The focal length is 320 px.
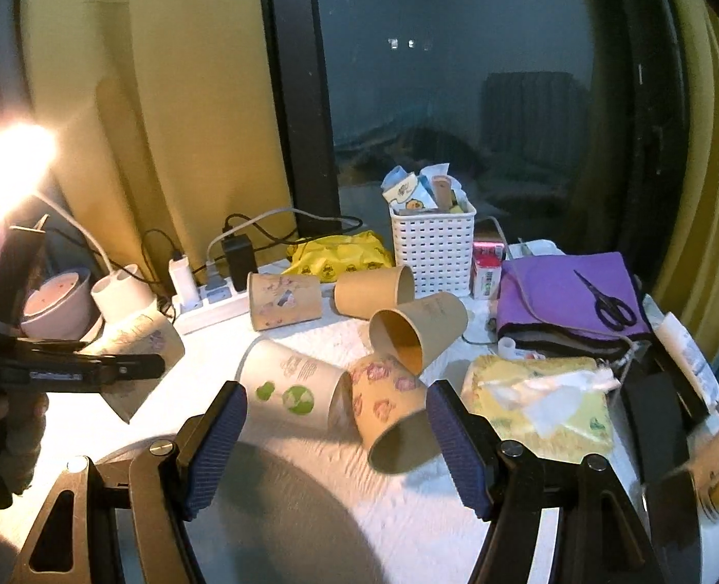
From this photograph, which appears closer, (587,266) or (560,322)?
(560,322)

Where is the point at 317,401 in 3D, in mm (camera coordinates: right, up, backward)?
(-30, -81, -224)

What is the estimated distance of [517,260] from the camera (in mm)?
372

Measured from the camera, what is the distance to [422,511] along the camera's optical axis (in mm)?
181

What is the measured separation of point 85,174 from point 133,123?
9.5 cm

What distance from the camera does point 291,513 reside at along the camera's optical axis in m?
0.183

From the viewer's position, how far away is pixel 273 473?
0.213 metres

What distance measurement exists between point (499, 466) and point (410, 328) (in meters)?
0.246

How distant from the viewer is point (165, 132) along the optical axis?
302mm

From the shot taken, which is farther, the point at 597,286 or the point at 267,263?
the point at 267,263

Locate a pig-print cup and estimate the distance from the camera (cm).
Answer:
[390, 412], 19.0 cm

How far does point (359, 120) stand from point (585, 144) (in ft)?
2.130

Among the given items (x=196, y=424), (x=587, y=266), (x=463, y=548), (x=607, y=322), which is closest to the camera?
(x=196, y=424)

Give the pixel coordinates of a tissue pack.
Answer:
[541, 401]

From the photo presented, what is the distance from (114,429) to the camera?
0.772 feet

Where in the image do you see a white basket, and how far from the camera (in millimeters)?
(434, 252), 362 millimeters

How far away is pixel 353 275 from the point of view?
0.360 metres

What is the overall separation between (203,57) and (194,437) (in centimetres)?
38.7

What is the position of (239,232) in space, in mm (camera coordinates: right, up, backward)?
(-158, 80, -394)

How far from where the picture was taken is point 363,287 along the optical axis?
34.6cm
